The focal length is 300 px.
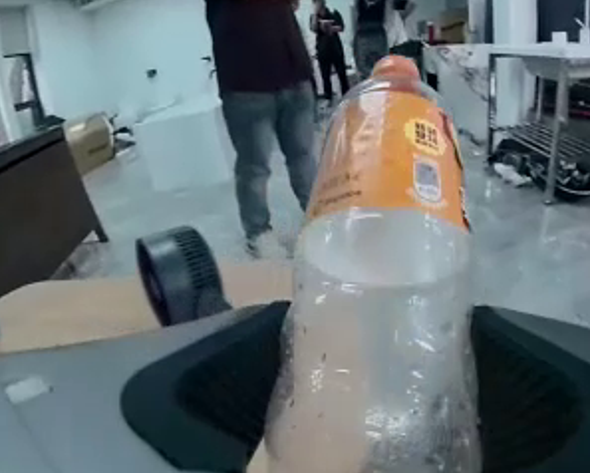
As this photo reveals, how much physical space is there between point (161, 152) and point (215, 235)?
3.505ft

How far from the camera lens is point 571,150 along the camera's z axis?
1.10 m

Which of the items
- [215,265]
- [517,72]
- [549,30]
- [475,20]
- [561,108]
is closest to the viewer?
[215,265]

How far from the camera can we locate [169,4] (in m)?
4.38

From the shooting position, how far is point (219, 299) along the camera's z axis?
435 mm

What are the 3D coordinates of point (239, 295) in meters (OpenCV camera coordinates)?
(-0.104, 0.110, 0.592)

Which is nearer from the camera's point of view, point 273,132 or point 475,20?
point 273,132

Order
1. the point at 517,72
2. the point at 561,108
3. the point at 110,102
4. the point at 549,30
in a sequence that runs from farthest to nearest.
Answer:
the point at 110,102 → the point at 517,72 → the point at 549,30 → the point at 561,108

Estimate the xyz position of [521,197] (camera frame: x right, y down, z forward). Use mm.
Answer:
(1180, -157, 1285)

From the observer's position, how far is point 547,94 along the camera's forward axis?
1388mm

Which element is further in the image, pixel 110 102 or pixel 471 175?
pixel 110 102

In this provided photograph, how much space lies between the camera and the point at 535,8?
118.1cm

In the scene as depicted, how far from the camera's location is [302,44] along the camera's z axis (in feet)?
3.26

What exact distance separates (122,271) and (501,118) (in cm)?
259.3

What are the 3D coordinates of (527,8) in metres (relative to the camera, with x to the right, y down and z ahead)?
(1.465, -1.465, 1.194)

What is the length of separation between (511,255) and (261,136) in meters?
1.11

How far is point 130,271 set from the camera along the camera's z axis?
161.8 centimetres

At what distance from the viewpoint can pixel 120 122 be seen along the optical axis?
16.099 feet

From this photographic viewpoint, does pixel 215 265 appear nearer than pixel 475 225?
Yes

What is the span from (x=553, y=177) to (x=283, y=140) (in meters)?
1.31

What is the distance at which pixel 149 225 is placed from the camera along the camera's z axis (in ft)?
6.64

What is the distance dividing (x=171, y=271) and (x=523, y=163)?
1.79m

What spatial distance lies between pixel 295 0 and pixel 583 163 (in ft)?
5.55
